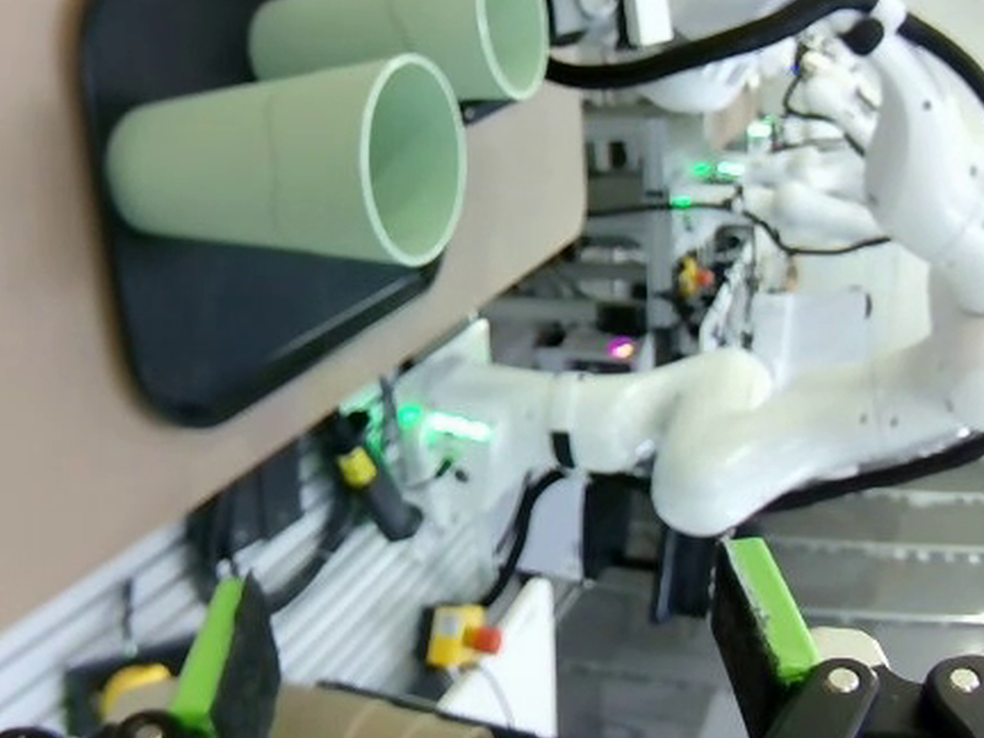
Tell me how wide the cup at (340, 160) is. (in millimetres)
72 mm

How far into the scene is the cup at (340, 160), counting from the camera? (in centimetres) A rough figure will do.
31 cm

